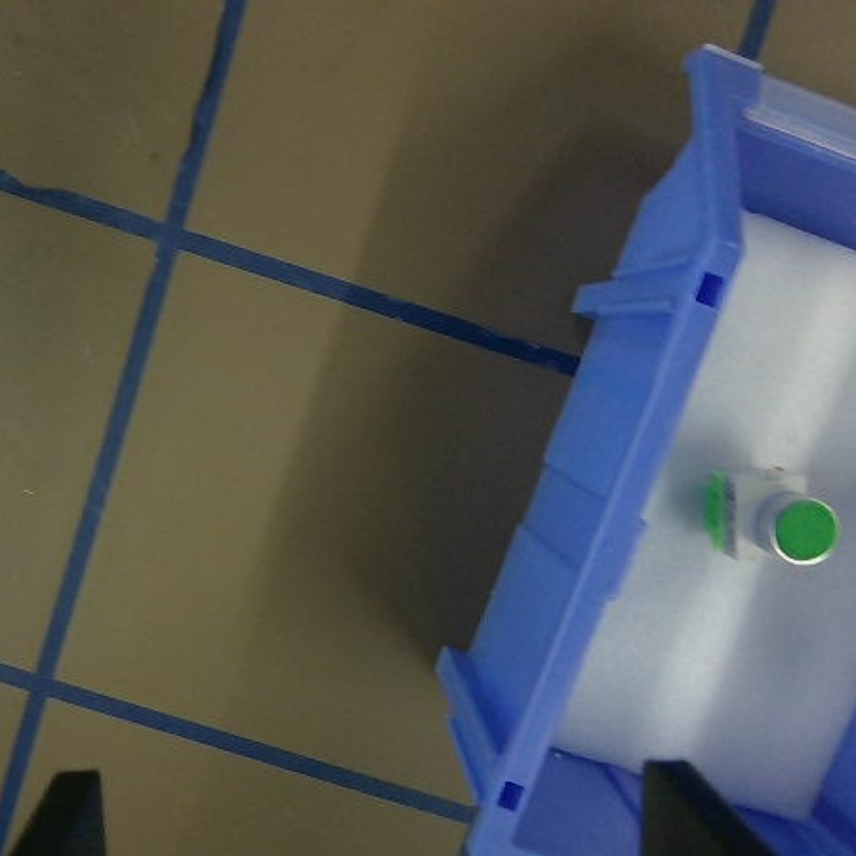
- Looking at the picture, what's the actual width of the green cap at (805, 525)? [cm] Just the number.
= 2.6
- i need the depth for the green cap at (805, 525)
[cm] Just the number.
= 36.9
